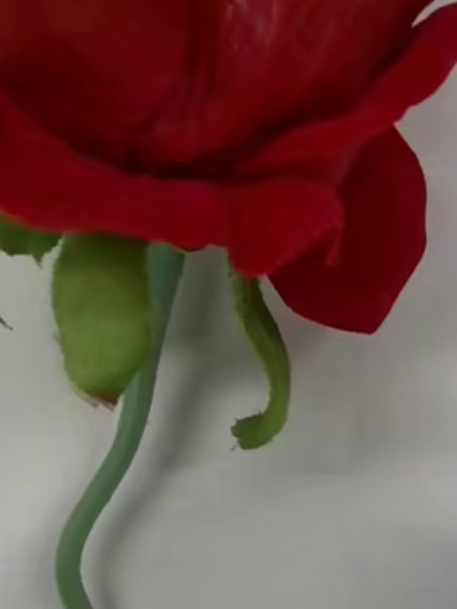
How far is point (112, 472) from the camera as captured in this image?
0.366 ft

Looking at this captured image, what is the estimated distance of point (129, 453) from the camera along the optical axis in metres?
0.11

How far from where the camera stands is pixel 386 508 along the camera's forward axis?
0.11 metres

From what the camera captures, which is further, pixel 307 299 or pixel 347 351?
pixel 347 351

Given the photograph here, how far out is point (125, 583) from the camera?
110 millimetres

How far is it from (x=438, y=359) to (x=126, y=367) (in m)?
0.07

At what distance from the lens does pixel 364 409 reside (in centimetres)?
11.0

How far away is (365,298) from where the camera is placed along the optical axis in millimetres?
91

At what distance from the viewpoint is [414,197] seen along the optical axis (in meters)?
0.11

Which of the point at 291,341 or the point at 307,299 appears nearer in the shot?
the point at 307,299

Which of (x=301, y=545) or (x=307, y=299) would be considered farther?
(x=301, y=545)

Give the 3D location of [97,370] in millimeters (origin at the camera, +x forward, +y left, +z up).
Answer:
(63, 13, -7)

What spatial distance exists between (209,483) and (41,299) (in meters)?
0.04

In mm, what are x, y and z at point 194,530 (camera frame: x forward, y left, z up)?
(110, 6, -40)

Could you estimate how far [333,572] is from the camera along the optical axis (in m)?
0.11

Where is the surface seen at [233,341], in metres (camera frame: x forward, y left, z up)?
(0.113, -0.001, -0.007)

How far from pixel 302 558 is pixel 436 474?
0.03m

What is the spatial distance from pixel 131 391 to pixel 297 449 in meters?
0.03

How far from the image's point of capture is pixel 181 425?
11.2 cm

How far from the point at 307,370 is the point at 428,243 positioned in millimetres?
31
